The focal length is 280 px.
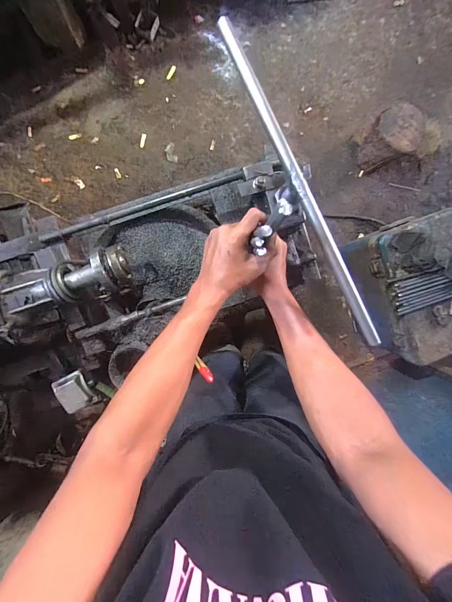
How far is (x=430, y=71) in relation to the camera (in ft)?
4.36

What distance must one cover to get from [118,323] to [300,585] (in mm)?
493

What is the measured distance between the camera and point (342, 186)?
4.410ft

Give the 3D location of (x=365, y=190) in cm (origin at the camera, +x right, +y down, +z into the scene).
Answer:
(66.2, -52.5, 133.5)

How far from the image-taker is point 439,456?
2.541 ft

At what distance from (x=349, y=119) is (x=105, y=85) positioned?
1.11m

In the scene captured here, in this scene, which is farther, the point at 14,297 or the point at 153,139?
the point at 153,139

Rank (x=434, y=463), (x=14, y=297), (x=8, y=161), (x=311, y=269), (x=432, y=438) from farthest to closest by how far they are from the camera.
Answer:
(x=8, y=161) → (x=432, y=438) → (x=434, y=463) → (x=311, y=269) → (x=14, y=297)

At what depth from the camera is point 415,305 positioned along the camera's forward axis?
99.2 cm

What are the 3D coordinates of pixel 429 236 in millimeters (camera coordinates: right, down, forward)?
(686, -217, 949)

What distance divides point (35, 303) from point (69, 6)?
1.19m

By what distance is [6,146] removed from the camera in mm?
1192

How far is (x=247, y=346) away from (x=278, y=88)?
1.19 metres

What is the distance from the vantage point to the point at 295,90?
1.28 metres

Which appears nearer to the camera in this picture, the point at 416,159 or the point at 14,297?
the point at 14,297

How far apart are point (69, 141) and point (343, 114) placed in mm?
1238

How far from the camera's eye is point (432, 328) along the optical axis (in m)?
1.02

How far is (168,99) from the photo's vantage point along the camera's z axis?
48.53 inches

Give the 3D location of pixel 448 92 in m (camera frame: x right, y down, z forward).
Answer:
(1.067, -1.001, 1.352)

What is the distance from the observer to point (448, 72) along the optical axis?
52.57 inches

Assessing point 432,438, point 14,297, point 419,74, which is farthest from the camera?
point 419,74

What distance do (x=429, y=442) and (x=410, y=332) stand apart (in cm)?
36.1

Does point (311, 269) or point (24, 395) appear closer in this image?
point (311, 269)
